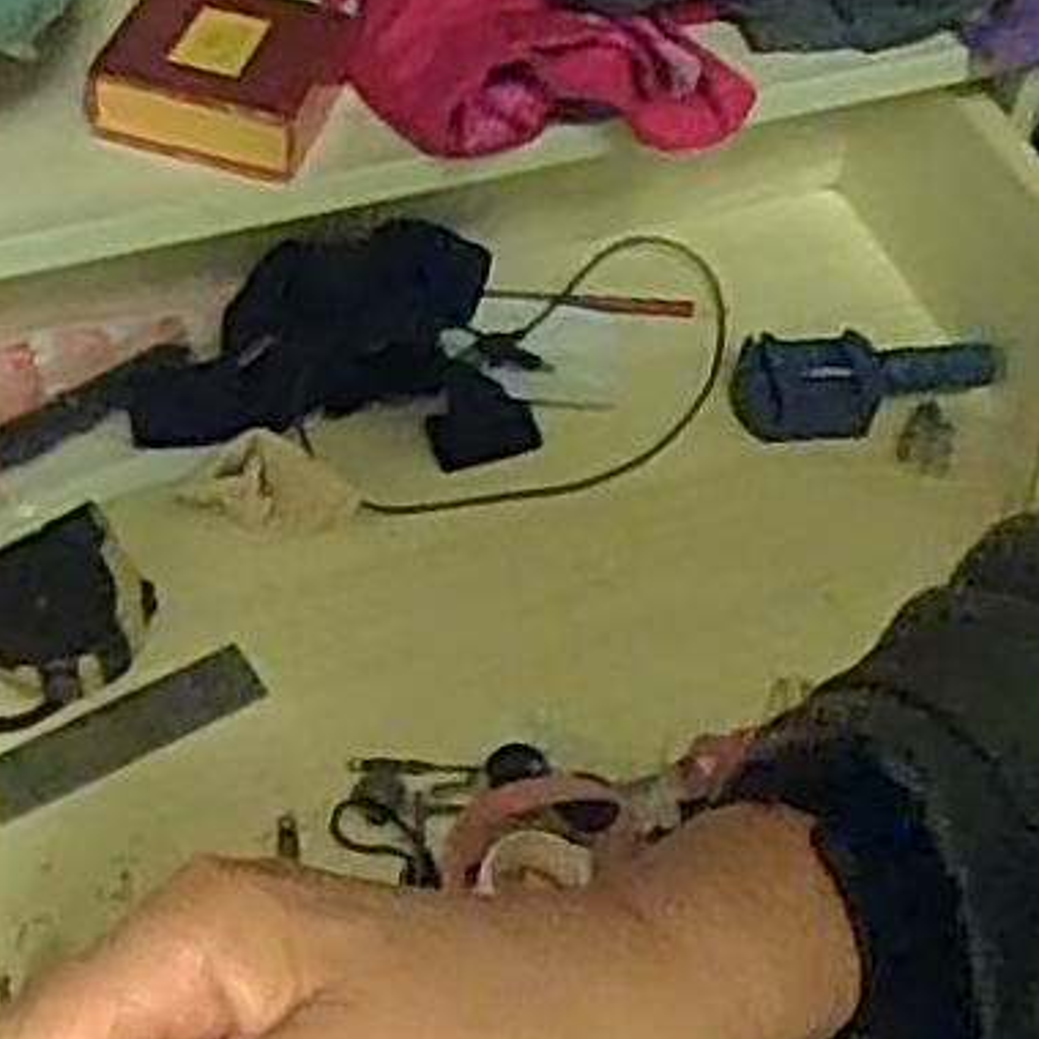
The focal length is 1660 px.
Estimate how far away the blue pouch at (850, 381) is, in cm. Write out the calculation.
Edges: (728, 389), (999, 377)
Real size ≈ 12.0 cm
Size in pixels = √((999 - 728)² + (389 - 377)²) = 271 px
Distance from the camera = focal length × real size / size in pixels = 1660 × 12.0 / 271 = 73.5 cm
